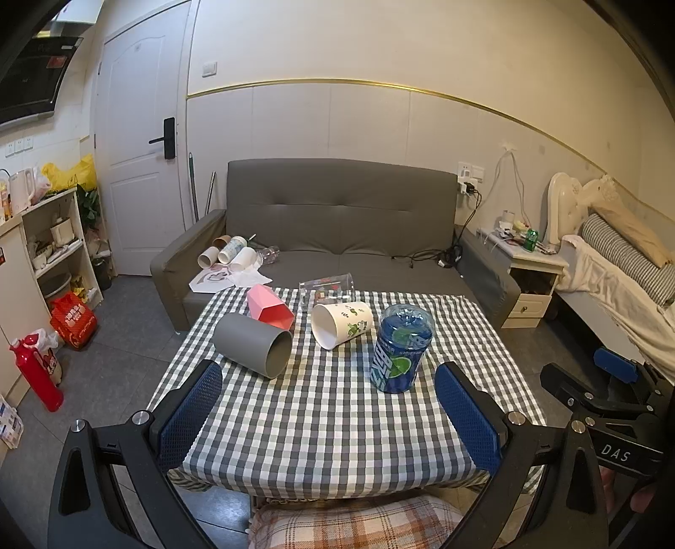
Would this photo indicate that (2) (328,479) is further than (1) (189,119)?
No

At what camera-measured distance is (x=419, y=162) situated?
1.163 metres

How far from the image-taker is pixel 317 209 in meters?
1.190

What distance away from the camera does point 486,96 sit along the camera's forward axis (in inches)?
35.79

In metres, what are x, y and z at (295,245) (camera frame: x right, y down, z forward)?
(-0.161, -0.215, 1.242)

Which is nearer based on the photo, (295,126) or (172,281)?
(172,281)

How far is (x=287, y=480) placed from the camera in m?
0.219

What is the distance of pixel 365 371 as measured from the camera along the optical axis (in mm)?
368

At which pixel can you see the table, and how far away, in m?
(338, 422), 0.291 m

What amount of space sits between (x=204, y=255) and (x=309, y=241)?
0.499 metres

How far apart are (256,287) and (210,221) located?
88.8 centimetres

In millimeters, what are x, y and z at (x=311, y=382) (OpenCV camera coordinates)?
(-23, 130, 346)

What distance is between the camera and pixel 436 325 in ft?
1.533

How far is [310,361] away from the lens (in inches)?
14.98

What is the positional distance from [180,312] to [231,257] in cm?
32.7

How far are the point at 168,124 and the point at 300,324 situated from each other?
1.449 metres

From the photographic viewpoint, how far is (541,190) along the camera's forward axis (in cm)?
112.9

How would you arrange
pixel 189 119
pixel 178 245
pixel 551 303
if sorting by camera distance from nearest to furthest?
pixel 178 245 → pixel 189 119 → pixel 551 303
